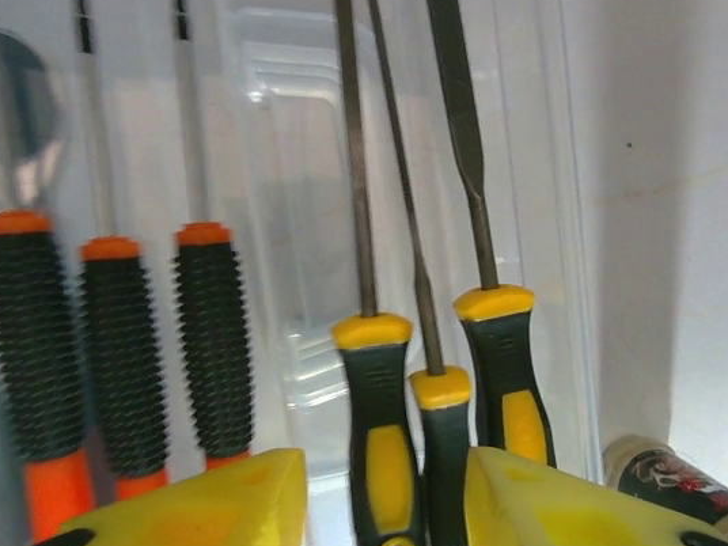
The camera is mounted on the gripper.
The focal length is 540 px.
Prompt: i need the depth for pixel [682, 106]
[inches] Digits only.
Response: 9.5

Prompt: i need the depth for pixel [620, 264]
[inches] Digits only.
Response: 9.6

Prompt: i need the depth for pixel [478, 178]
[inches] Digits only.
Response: 4.4

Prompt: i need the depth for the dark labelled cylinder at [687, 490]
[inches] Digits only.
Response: 8.1

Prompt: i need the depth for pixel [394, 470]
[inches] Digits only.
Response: 4.3

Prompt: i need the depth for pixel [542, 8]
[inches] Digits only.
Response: 8.9

